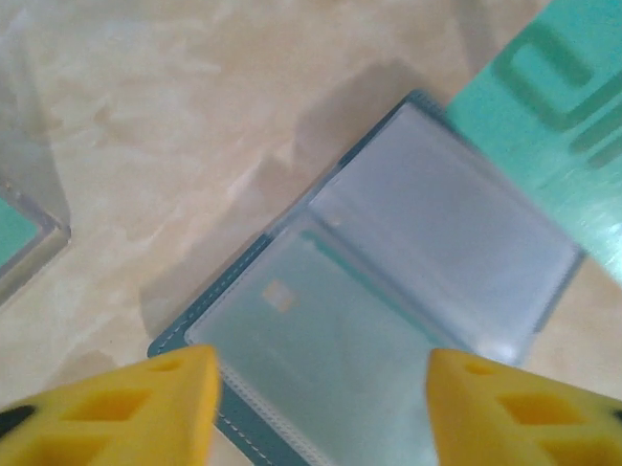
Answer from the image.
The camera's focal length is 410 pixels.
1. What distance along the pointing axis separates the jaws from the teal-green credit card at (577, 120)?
2.1 centimetres.
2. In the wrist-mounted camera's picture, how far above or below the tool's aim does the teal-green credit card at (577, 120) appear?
Up by 5.2 centimetres.
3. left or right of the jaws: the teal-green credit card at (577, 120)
Right.
